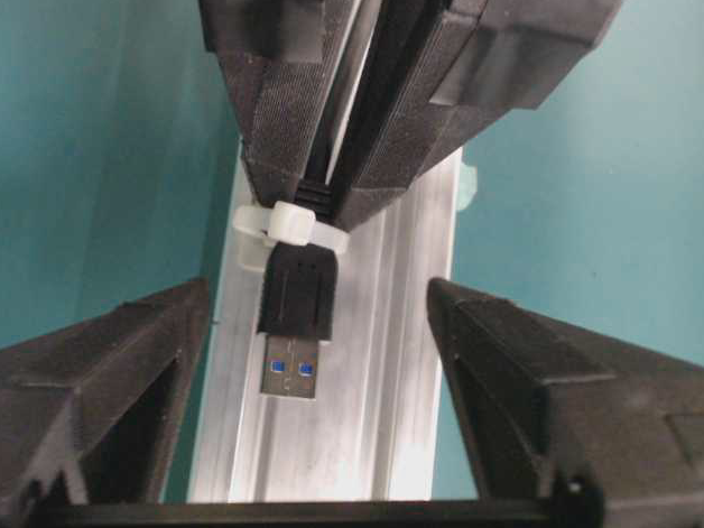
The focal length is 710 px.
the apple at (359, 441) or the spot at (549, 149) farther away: Not found
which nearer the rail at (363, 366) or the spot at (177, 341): The spot at (177, 341)
